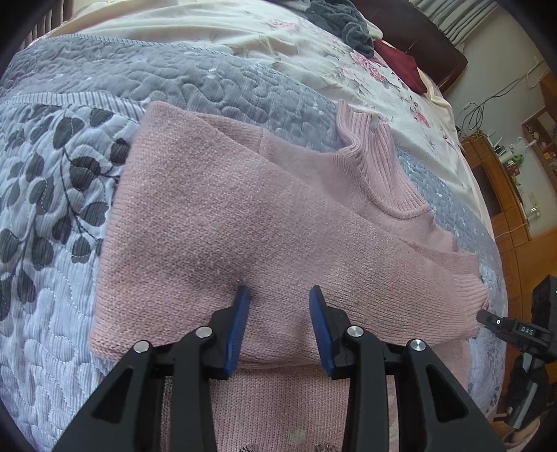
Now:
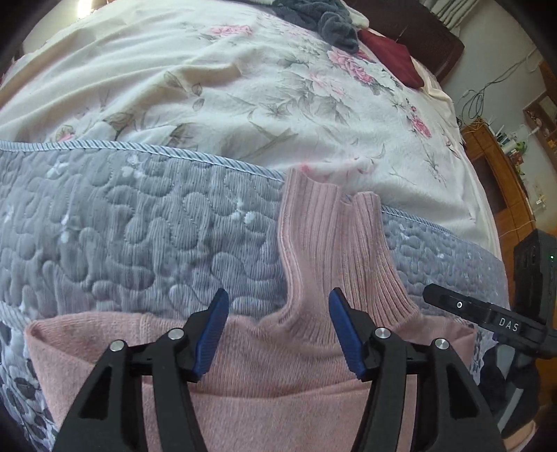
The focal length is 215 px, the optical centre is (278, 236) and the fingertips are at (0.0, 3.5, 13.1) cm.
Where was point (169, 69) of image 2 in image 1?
[259, 34]
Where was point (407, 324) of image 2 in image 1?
[423, 213]
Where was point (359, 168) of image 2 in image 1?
[378, 115]
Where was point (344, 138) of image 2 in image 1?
[367, 102]
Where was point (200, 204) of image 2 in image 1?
[297, 96]
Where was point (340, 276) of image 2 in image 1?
[374, 161]
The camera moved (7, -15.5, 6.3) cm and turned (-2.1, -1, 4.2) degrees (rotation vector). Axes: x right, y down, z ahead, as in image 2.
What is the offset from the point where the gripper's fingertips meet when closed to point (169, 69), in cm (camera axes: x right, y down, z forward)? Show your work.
In image 1: (259, 34)
Lens distortion: too large to triangulate
Depth ≈ 15.9 cm
Right of the camera ≈ -12.1 cm
Down from the camera ≈ -18.6 cm
From the fingertips = (right, down, depth) − fingertips = (-12.1, -18.6, 15.9) − (0.0, 3.5, 13.1) = (-12.1, -22.1, 2.8) cm
Between the fingers? no
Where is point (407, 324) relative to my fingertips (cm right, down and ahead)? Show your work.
In image 1: (423, 213)
Lens distortion: too large to triangulate
Depth ≈ 18.7 cm
Right of the camera ≈ 14.0 cm
Down from the camera ≈ 9.6 cm
From the fingertips = (right, down, depth) − fingertips = (14.0, 9.6, 18.7) − (0.0, 3.5, 13.1) = (14.0, 6.1, 5.6) cm
Between the fingers? no
